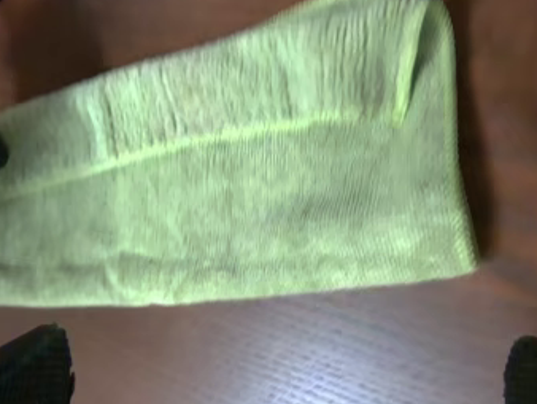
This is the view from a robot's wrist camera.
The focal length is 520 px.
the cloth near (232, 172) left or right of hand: left
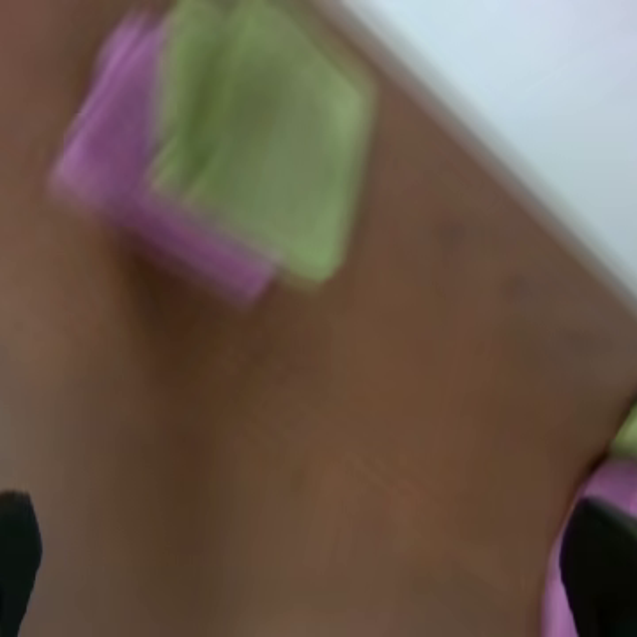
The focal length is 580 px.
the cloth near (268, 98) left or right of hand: left
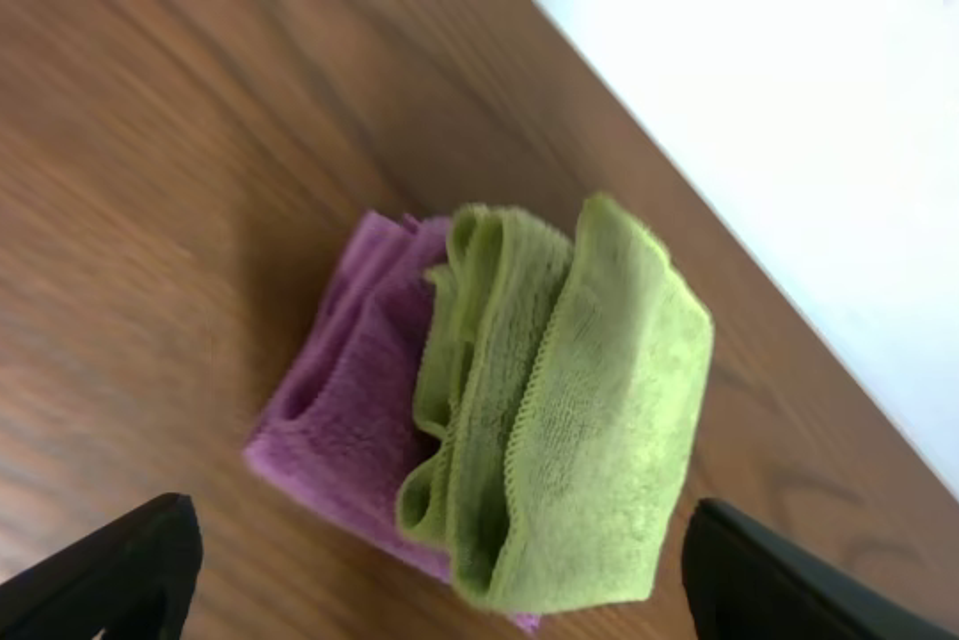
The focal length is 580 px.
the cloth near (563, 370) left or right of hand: right
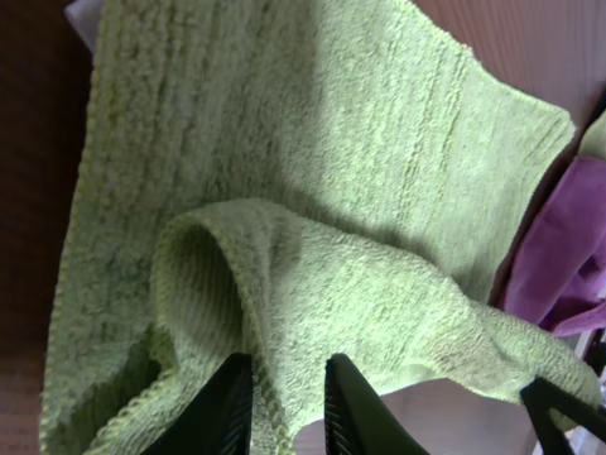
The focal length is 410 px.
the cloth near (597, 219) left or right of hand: right
